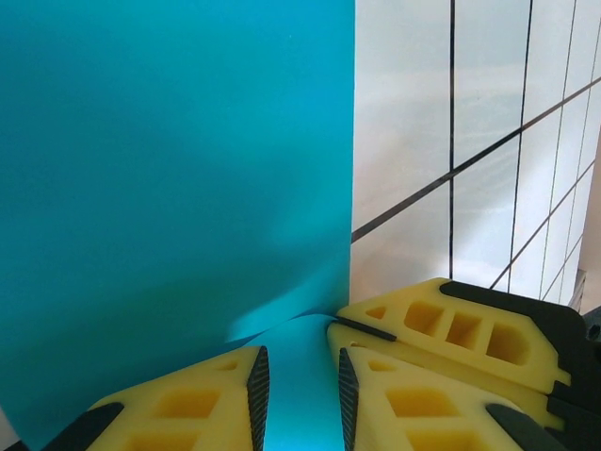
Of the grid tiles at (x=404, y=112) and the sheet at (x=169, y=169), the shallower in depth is the sheet.
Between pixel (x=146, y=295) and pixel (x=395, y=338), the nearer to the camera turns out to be pixel (x=146, y=295).
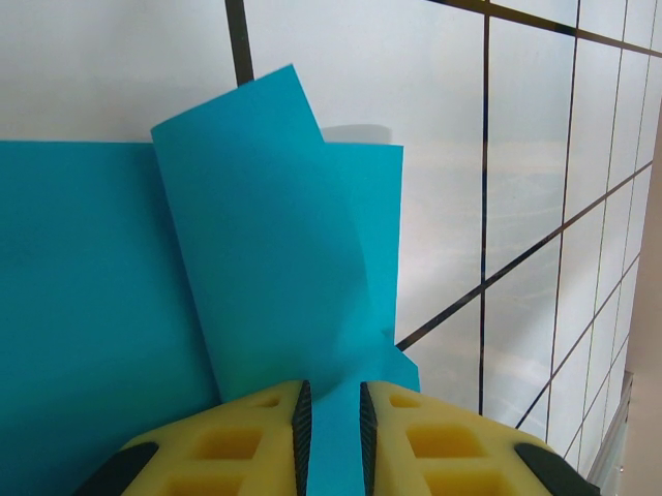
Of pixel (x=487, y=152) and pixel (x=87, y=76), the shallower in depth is pixel (x=87, y=76).
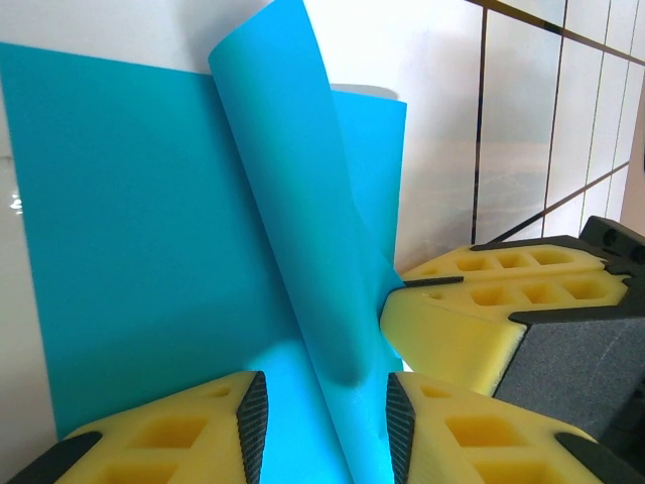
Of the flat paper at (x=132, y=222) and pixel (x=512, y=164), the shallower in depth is the flat paper at (x=132, y=222).
